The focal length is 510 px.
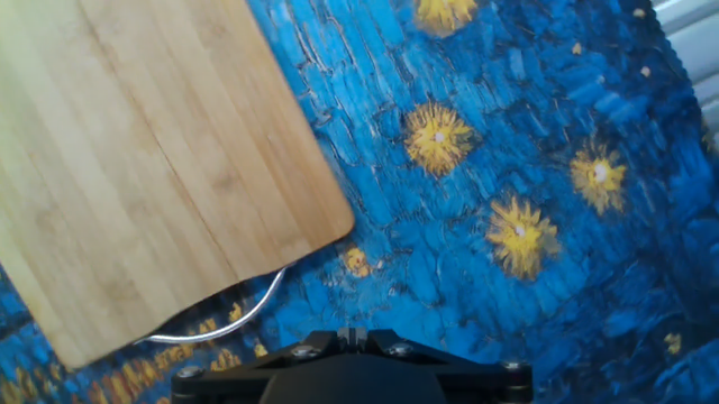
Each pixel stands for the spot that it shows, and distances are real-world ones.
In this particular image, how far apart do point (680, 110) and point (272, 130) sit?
11.34 inches

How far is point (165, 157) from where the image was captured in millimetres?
347

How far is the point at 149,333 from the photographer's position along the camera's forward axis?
36.4 centimetres

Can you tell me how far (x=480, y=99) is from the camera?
0.36 metres

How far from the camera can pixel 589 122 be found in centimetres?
36.2

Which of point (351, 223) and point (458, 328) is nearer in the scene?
point (351, 223)

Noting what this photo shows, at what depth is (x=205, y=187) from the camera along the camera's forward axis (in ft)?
1.15

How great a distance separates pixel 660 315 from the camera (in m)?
0.38

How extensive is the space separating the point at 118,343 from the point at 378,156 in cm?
22.8

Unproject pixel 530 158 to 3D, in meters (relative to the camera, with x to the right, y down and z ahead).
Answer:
(0.120, -0.027, 0.364)

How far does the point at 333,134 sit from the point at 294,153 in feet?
0.11

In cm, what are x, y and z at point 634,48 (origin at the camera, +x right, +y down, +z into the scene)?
(19.0, -10.4, 35.7)

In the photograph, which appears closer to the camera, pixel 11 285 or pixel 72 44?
pixel 72 44

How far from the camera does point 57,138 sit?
1.132 feet

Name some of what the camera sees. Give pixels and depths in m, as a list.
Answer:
- cutting board (147, 168): 0.347 m

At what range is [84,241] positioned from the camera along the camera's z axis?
353 mm

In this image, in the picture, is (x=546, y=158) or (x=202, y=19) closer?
(x=202, y=19)

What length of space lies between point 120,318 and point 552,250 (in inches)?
12.30
